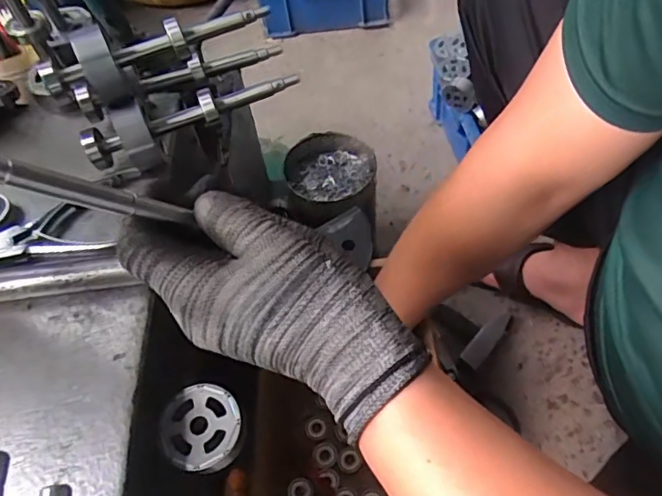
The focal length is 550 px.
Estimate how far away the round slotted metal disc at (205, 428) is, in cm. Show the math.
Endpoints: (200, 383), (200, 474)
Real size: about 5.8 cm
Size in the image = 474 - 383 = 91 px
Distance from the camera = focal length * real size / size in the image = 550 * 5.8 / 91 = 35.1 cm
